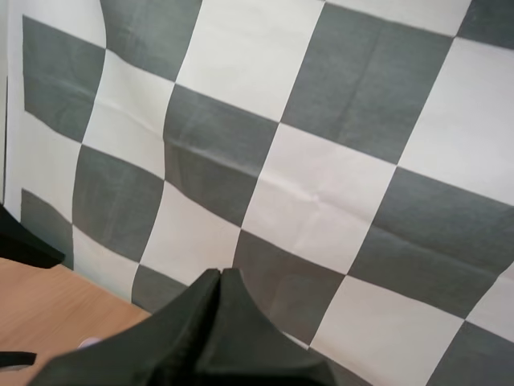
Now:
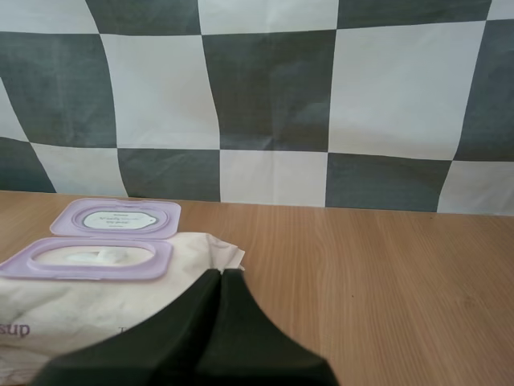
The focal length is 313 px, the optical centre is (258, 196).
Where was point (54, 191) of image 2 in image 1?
[72, 268]
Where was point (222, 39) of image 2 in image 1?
[256, 235]
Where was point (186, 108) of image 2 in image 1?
[208, 262]
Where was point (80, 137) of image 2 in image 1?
[114, 242]
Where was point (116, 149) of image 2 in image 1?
[137, 264]
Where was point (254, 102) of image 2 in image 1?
[263, 285]
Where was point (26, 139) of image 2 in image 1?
[70, 220]
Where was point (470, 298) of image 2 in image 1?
out of view
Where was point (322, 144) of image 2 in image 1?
[307, 339]
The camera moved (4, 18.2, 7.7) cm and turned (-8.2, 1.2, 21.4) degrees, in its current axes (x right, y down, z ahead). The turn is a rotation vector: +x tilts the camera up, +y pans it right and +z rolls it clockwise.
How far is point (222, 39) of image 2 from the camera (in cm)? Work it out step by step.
Match in image 1: (256, 235)
Lens distortion: small
With the camera's turn undone = (256, 235) rotated by (8.2, -1.2, -21.4) degrees = (256, 190)
Disparity in y = 190 - 39 = 151 px
Pixels from centre = 190 - 196 = -6 px
Depth = (focal length × move down - pixels from centre × move ahead) / disparity = (313 × 18.2 - (-6) × 7.7) / 151 = (5696.6 - (-46.2)) / 151 = 5742.8 / 151 = 38.0 cm
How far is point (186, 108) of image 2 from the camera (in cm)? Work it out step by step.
Match in image 1: (208, 262)
Lens distortion: small
With the camera's turn undone = (208, 262) rotated by (8.2, -1.2, -21.4) degrees = (221, 232)
Disparity in y = 232 - 108 = 124 px
Pixels from centre = 232 - 196 = 36 px
Depth = (focal length × move down - pixels from centre × move ahead) / disparity = (313 × 18.2 - 36 × 7.7) / 124 = (5696.6 - 277.2) / 124 = 5419.4 / 124 = 43.7 cm
